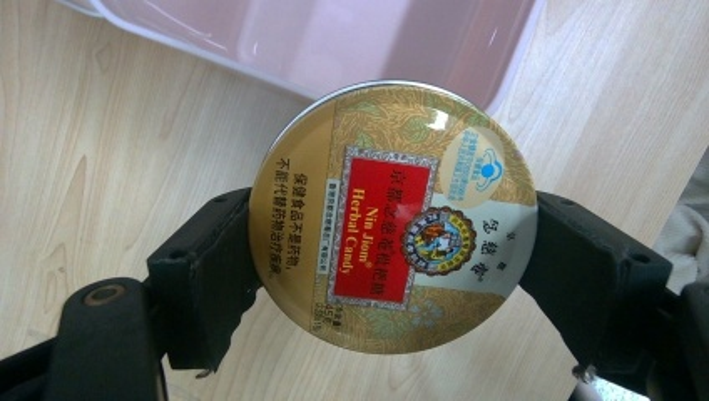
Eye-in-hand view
Question: Is the round gold candy tin at (392, 216) narrow enough to fit between fingers that open to 5 centimeters?
Answer: no

Question: Toward the red label at (387, 186), how far does the round gold candy tin at (392, 216) need to go in each camera direction: left/right, up/down, forward/back? Report lengths in cm.
Answer: left by 0.1 centimeters, up by 0.7 centimeters and back by 0.2 centimeters

